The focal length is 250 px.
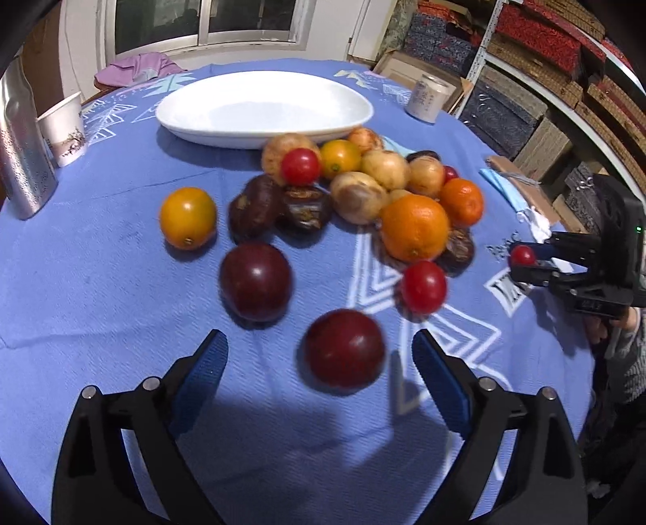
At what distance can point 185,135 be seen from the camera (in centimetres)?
17.0

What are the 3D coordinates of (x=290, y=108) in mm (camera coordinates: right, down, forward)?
(-38, -205, 275)

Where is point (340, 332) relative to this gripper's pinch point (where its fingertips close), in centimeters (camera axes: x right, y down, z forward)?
(0.9, -0.8, -3.3)

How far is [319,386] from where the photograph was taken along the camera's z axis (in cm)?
11.2

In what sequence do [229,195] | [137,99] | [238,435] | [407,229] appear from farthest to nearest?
[137,99] → [229,195] → [407,229] → [238,435]

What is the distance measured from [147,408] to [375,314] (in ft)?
0.410

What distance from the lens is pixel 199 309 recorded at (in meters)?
0.123

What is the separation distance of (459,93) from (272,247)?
1.375 meters

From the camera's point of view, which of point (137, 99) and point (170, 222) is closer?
point (170, 222)

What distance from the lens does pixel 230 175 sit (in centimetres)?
19.0

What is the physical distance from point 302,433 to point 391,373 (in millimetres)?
57

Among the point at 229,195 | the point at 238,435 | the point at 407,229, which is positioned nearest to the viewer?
the point at 238,435

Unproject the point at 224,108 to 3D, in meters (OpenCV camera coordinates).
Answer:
(-0.121, -0.201, 0.254)

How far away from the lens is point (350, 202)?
0.159 m

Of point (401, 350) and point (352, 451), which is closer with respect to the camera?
point (352, 451)

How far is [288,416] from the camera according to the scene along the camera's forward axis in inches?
3.96

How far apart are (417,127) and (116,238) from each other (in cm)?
44.6

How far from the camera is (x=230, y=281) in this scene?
0.353 ft

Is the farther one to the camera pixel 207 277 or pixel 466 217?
pixel 466 217

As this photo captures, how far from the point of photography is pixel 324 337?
0.099m

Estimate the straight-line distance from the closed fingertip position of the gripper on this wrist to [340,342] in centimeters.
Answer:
3.6

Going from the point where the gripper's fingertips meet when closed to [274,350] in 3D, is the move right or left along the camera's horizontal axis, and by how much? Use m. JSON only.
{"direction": "left", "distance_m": 0.022}

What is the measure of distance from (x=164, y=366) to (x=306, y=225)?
11.4cm

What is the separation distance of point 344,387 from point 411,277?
0.074 meters

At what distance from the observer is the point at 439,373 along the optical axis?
8.0cm

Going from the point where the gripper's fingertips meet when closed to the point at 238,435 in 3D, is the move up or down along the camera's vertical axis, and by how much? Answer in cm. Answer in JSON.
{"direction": "down", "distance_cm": 4.3}

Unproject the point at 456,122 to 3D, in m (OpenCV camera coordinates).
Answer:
(0.306, -0.319, 0.423)
